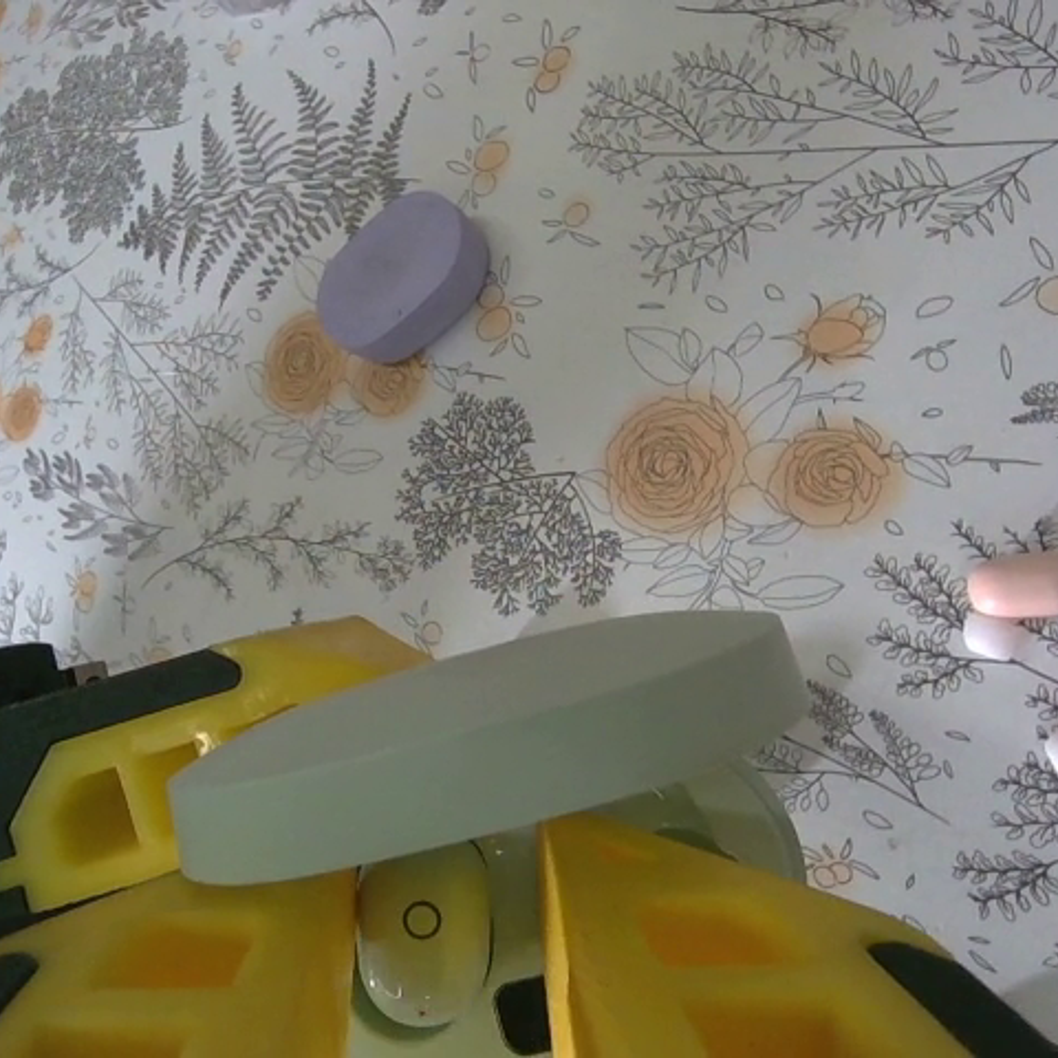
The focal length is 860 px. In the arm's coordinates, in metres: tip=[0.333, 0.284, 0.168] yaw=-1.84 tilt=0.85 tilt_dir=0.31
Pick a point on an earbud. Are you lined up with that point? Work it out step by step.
Earbud: at (419, 946)
Where the gripper would land, going straight down: (447, 856)
Error right in the picture ≈ -0.003 m
Error up in the picture ≈ -0.009 m
Picture right, in the arm's axes = (cos(yaw), sin(yaw)) = (cos(-1.84), sin(-1.84)) = (-0.266, -0.964)
Picture up, in the arm's axes = (-sin(yaw), cos(yaw)) = (0.964, -0.266)
Move = error right * picture right + error up * picture up = -0.003 * (-0.266, -0.964) + (-0.009) * (0.964, -0.266) = (-0.008, 0.005) m
New position = tip + move = (0.333, 0.284) + (-0.008, 0.005) = (0.325, 0.289) m
Distance to move = sqrt((-0.008)^2 + 0.005^2) = 0.009 m
Lined up (within 0.02 m)? 0.009 < 0.02, so yes
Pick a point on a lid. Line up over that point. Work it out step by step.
Lid: at (486, 739)
Where the gripper would land, going straight down: (447, 856)
Error right in the picture ≈ 0.020 m
Error up in the picture ≈ 0.012 m
Picture right, in the arm's axes = (cos(yaw), sin(yaw)) = (cos(-1.84), sin(-1.84)) = (-0.266, -0.964)
Picture up, in the arm's axes = (-sin(yaw), cos(yaw)) = (0.964, -0.266)
Move = error right * picture right + error up * picture up = 0.020 * (-0.266, -0.964) + 0.012 * (0.964, -0.266) = (0.006, -0.022) m
New position = tip + move = (0.333, 0.284) + (0.006, -0.022) = (0.339, 0.262) m
Distance to move = sqrt(0.006^2 + (-0.022)^2) = 0.023 m
Lined up to begin with (within 0.02 m)? 0.023 >= 0.02, so no
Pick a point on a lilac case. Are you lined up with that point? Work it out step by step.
Lilac case: at (402, 274)
Where the gripper would land, going straight down: (447, 856)
Error right in the picture ≈ -0.086 m
Error up in the picture ≈ 0.156 m
Picture right, in the arm's axes = (cos(yaw), sin(yaw)) = (cos(-1.84), sin(-1.84)) = (-0.266, -0.964)
Picture up, in the arm's axes = (-sin(yaw), cos(yaw)) = (0.964, -0.266)
Move = error right * picture right + error up * picture up = -0.086 * (-0.266, -0.964) + 0.156 * (0.964, -0.266) = (0.173, 0.041) m
New position = tip + move = (0.333, 0.284) + (0.173, 0.041) = (0.506, 0.325) m
Distance to move = sqrt(0.173^2 + 0.041^2) = 0.178 m
Lined up (within 0.02 m)? 0.178 >= 0.02, so no
